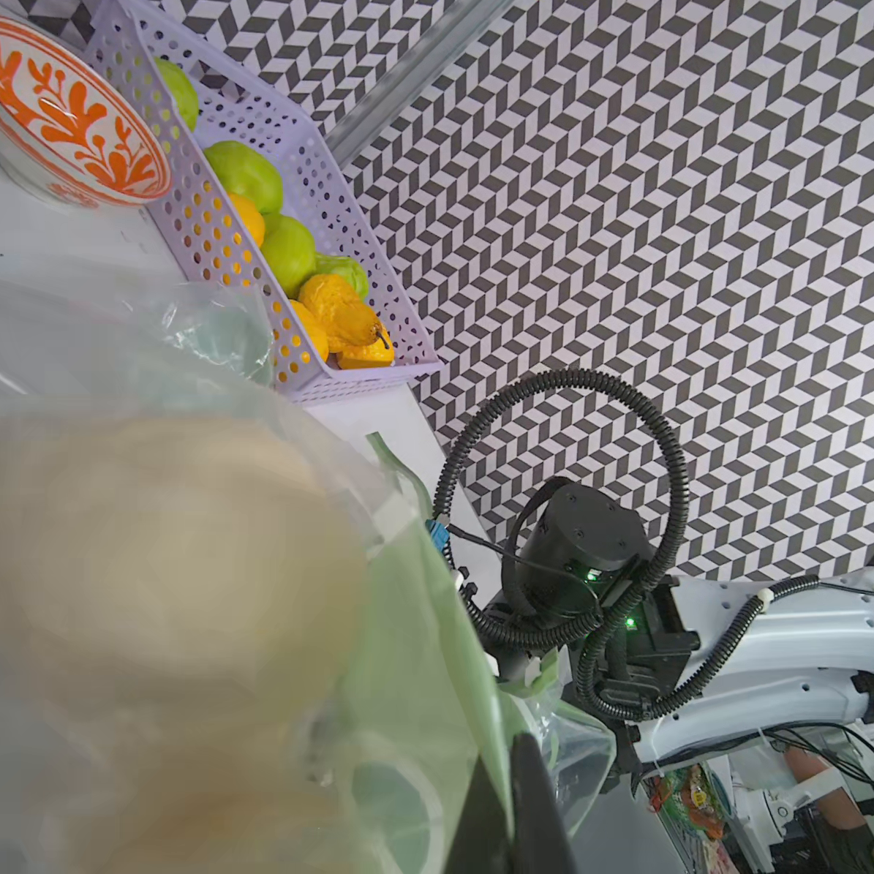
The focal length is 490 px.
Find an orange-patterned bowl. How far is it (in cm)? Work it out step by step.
Position in the image: (67, 118)
Endpoints: (4, 168), (97, 75)
Span in pixels = √((97 - 4)² + (168 - 75)²) = 132 px
Physical span ≈ 9.4 cm
Distance = focal length · physical span / span in pixels = 490 · 9.4 / 132 = 34.9 cm
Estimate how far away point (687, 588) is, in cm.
33.6
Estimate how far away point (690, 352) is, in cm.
66.7
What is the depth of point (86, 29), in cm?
43.8
